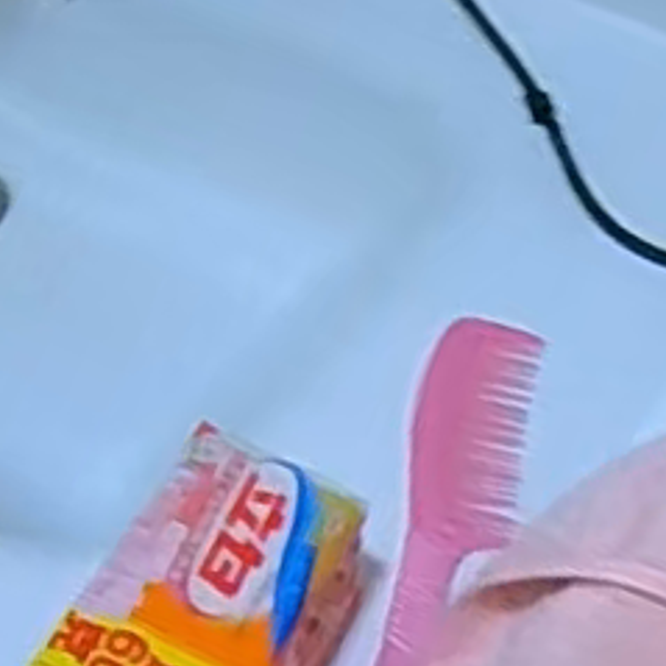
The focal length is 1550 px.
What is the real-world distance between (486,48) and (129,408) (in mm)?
268

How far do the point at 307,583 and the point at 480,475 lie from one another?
123mm

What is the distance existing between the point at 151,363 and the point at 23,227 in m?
0.118

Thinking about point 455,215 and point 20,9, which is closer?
point 455,215

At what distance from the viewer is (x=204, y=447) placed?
548mm

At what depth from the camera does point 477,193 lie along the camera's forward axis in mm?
794

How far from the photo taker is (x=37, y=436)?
847 mm

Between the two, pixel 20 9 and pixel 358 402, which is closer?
pixel 358 402

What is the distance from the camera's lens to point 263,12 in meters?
0.839

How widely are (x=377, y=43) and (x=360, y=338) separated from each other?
0.154 metres

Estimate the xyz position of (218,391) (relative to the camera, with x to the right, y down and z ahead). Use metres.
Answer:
(-0.061, 0.031, 0.829)

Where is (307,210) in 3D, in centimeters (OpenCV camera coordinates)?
(-1.4, -6.5, 82.9)

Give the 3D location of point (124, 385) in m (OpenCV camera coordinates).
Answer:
(-0.115, 0.029, 0.846)

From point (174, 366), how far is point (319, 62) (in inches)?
7.14

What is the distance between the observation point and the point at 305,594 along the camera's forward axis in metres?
0.521

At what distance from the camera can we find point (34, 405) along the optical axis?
33.63 inches

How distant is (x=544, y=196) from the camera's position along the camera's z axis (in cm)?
78.6

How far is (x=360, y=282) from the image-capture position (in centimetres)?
81.2

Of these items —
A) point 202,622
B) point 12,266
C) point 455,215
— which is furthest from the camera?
point 12,266

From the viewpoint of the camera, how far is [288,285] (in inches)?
32.60

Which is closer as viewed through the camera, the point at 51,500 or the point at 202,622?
the point at 202,622

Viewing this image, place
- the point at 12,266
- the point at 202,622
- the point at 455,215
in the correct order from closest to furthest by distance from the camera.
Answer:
the point at 202,622 < the point at 455,215 < the point at 12,266

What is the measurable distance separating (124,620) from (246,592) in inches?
1.65
